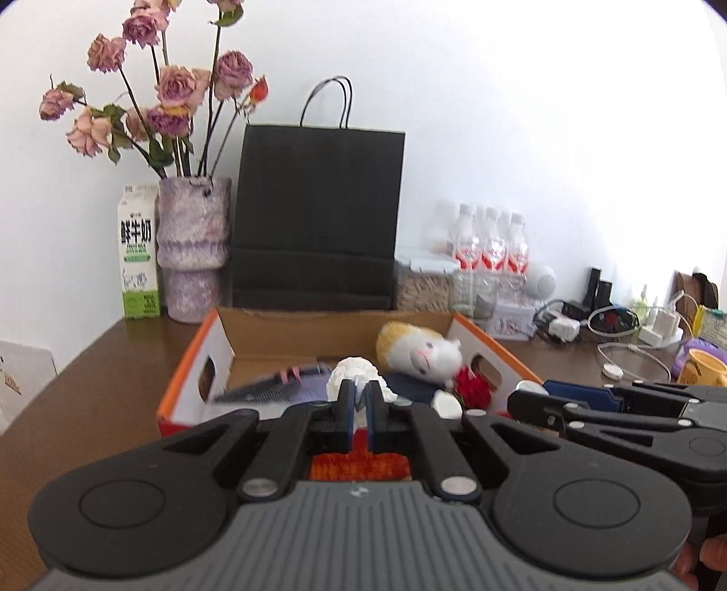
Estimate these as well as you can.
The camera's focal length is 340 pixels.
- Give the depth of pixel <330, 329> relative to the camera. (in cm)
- Roughly 43.6 centimetres.
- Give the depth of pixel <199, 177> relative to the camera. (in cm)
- Roughly 45.0 centimetres.
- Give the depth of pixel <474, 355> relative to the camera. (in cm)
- Roughly 40.5 centimetres.
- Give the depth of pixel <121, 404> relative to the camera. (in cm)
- Roughly 29.6 centimetres.
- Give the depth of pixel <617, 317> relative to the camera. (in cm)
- Roughly 68.8 centimetres.
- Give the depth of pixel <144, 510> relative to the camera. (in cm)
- Roughly 4.4 centimetres.
